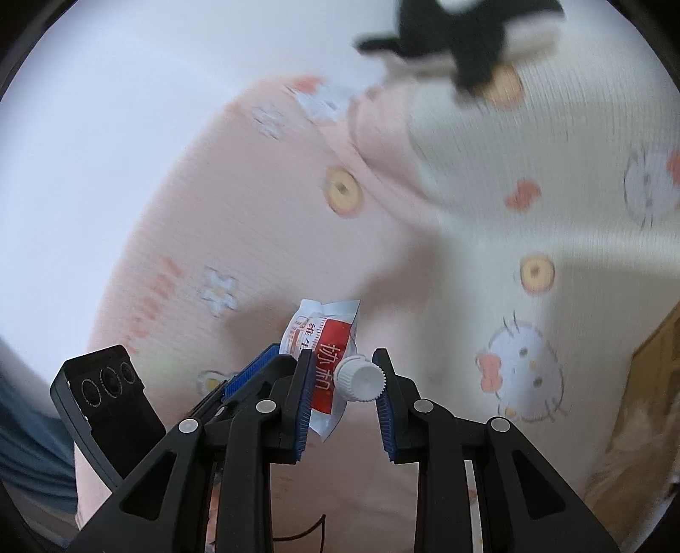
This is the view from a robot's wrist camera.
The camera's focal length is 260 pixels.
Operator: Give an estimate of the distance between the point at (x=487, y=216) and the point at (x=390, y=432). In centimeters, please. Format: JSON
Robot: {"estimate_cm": 34.6}
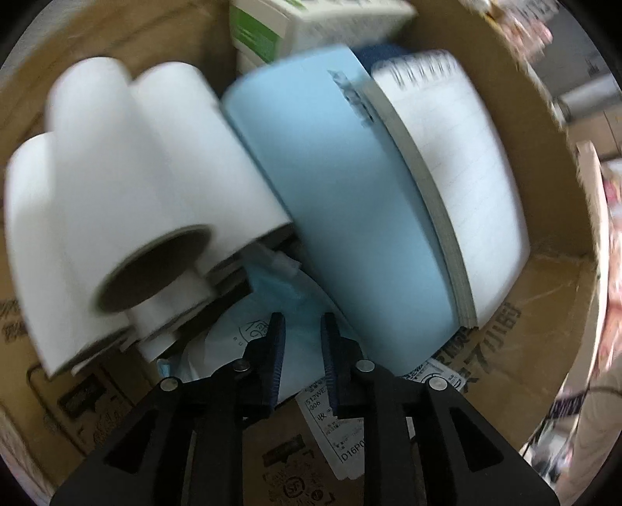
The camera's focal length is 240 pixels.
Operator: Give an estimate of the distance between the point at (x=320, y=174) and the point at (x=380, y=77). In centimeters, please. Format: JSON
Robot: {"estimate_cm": 4.4}
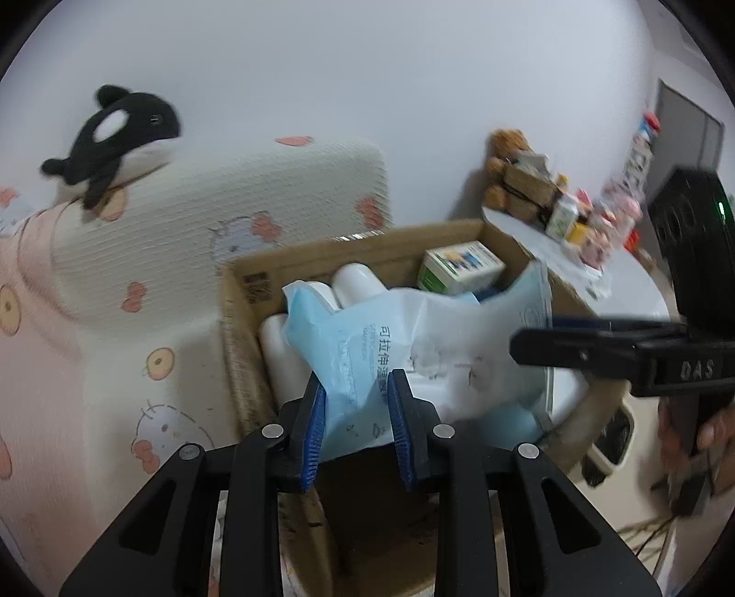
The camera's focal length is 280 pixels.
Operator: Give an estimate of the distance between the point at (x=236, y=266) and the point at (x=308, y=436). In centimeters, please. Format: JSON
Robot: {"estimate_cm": 17.8}
